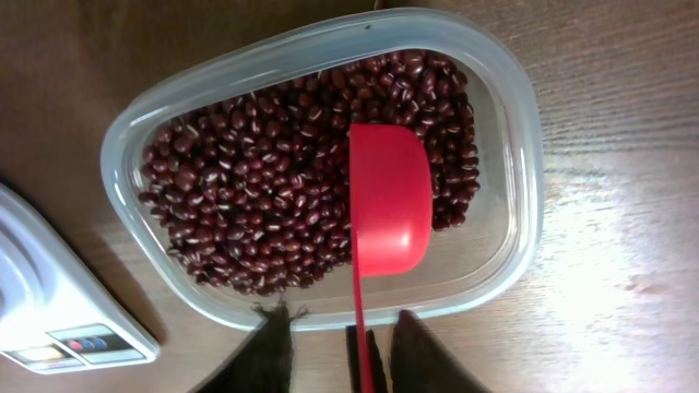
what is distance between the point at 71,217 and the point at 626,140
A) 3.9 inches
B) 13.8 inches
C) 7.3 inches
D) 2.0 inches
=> B
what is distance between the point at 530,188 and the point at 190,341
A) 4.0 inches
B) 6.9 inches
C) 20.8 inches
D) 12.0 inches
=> D
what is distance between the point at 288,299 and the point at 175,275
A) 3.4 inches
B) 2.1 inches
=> B
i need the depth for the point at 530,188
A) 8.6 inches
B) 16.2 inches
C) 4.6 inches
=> C
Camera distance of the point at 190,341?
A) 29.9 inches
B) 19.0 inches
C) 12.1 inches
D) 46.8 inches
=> C
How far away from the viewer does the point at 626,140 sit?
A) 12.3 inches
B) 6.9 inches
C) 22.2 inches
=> B
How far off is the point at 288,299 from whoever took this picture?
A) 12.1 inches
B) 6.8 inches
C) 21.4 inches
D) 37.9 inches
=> B
